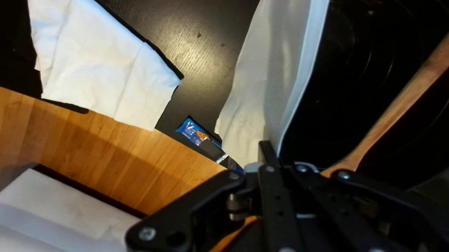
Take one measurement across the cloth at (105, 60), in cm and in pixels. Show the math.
True span ≈ 28.7 cm
Endpoints: (32, 38), (179, 83)
Span in the image = sqrt((179 - 32)^2 + (83 - 38)^2) = 154 px
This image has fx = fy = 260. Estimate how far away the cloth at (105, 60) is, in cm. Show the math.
Distance = focal length * true span / span in the image = 260 * 28.7 / 154 = 48.5 cm
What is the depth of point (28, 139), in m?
1.58
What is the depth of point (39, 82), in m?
0.58
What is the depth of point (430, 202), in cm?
10.1
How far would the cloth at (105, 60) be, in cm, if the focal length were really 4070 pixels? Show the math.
Distance = focal length * true span / span in the image = 4070 * 28.7 / 154 = 758.5 cm
